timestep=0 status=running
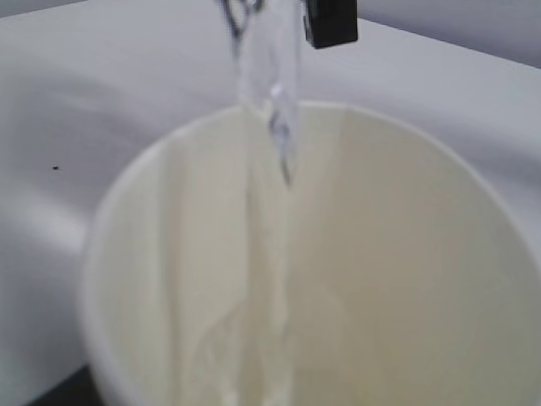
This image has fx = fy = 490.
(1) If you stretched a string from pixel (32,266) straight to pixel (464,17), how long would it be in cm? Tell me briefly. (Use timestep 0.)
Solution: ~48.8 centimeters
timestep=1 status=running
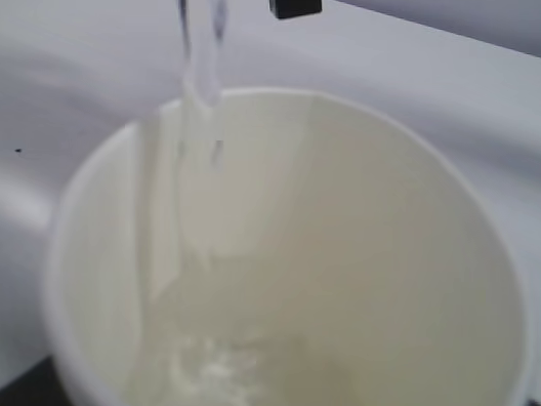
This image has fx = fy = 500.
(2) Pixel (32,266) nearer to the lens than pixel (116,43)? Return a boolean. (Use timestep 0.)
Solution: True
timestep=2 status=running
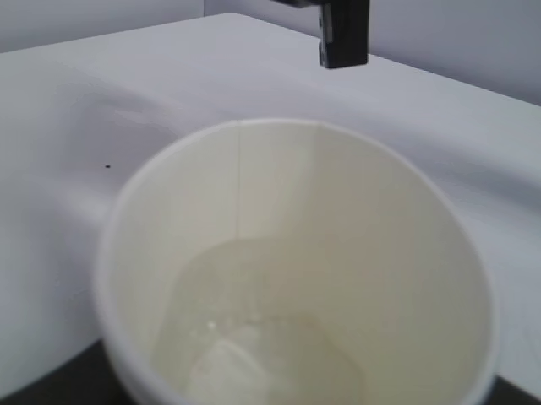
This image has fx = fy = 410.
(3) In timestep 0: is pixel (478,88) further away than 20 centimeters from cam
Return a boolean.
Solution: True
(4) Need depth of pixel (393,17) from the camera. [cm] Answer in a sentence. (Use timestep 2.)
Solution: It's roughly 54.8 centimeters from the lens.
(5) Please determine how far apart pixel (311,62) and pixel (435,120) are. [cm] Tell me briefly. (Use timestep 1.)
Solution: Around 11.5 centimeters.
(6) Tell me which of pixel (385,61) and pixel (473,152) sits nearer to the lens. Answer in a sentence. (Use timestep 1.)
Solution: Pixel (473,152) is the nearer one.
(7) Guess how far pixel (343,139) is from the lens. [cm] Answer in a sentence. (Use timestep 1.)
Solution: The depth is 11.2 centimeters.
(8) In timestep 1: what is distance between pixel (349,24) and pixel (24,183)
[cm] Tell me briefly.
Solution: approx 37.6 centimeters
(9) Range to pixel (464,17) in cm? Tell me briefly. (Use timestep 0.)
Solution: Close to 51.6 centimeters.
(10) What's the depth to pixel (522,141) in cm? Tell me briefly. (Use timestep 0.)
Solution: Approximately 35.0 centimeters.
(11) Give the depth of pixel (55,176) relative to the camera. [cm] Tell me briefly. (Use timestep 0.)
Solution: Around 25.4 centimeters.
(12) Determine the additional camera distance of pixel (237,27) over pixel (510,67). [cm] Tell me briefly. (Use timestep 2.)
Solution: Close to 12.7 centimeters.
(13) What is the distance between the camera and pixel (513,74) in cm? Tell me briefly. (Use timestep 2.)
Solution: About 48.8 centimeters from the camera.
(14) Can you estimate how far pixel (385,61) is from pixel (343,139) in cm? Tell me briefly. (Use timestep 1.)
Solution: Around 34.9 centimeters.
